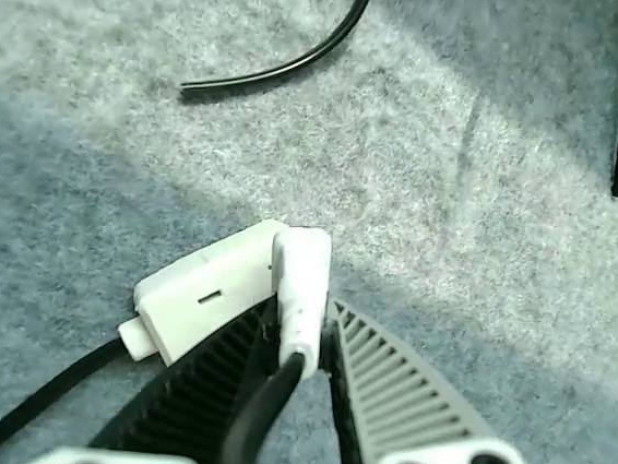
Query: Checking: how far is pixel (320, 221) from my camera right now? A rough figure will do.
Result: 169 millimeters.
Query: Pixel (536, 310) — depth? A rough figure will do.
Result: 222 millimeters.
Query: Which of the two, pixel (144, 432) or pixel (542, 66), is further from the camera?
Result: Pixel (542, 66).
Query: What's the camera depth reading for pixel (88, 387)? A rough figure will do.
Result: 143 millimeters.
